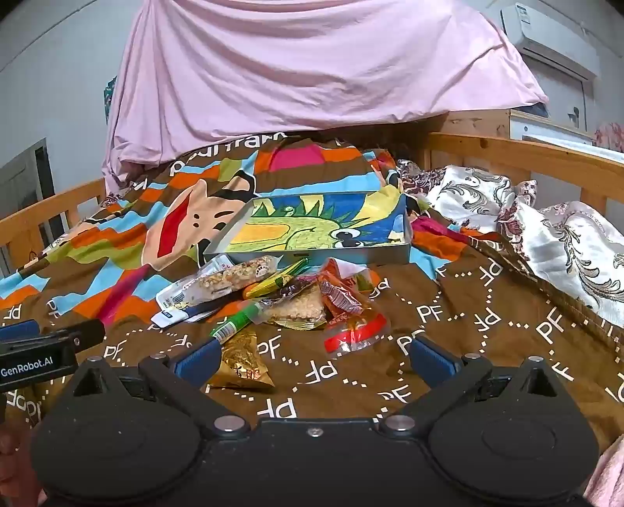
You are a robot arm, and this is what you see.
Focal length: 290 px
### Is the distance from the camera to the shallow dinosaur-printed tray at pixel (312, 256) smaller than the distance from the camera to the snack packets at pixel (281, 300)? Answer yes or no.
no

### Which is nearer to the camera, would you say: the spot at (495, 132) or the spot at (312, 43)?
The spot at (495, 132) sits closer.

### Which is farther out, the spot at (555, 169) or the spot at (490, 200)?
It would be the spot at (490, 200).

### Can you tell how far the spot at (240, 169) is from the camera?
Somewhere near 70.9 cm.

